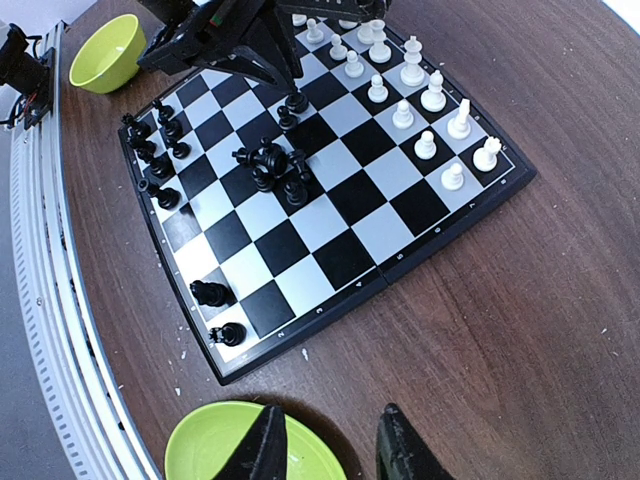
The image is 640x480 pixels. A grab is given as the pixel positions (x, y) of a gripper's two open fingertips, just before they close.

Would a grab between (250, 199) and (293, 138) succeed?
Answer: Yes

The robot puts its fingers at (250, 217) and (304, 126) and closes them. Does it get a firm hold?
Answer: Yes

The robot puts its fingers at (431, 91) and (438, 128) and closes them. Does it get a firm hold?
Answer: No

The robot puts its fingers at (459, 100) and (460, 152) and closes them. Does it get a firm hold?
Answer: Yes

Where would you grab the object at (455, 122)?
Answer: [[456, 105], [465, 146]]

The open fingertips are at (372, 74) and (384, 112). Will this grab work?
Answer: Yes

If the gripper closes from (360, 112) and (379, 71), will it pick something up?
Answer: Yes

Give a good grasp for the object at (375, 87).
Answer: [[375, 73], [377, 113]]

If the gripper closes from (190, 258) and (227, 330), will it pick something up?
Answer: No

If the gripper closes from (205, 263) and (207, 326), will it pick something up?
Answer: Yes

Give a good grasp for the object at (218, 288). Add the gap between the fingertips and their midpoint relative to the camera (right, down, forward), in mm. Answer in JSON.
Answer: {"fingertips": [[207, 319], [214, 267]], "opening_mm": 38, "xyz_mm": [-83, 41, 235]}

